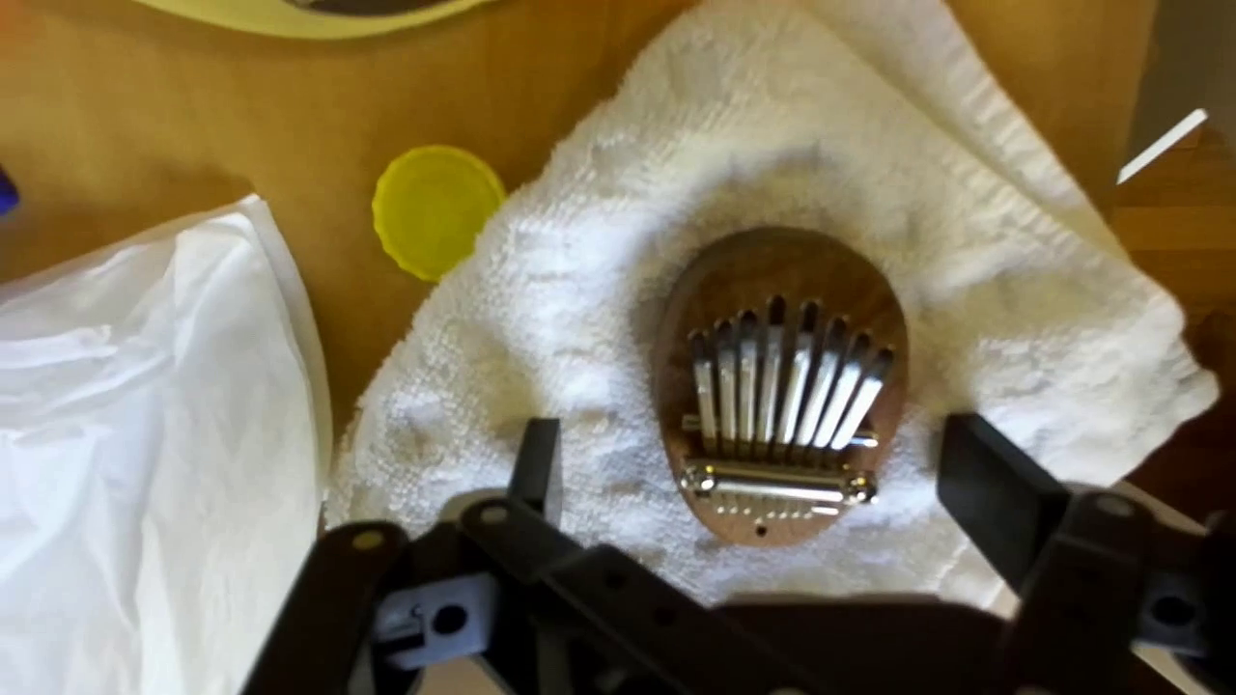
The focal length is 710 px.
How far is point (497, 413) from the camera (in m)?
0.164
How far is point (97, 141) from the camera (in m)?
0.167
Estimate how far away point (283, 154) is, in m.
0.167
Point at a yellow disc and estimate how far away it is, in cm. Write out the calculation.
Pixel: (439, 196)
Endpoints: (396, 262), (464, 152)
Size in the image = √((464 - 396)² + (262 - 152)²) = 129 px
Actual size ≈ 3.1 cm
Depth = focal length · actual size / size in the image = 710 · 3.1 / 129 = 17.1 cm
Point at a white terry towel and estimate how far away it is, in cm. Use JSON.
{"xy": [813, 114], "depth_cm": 13.6}
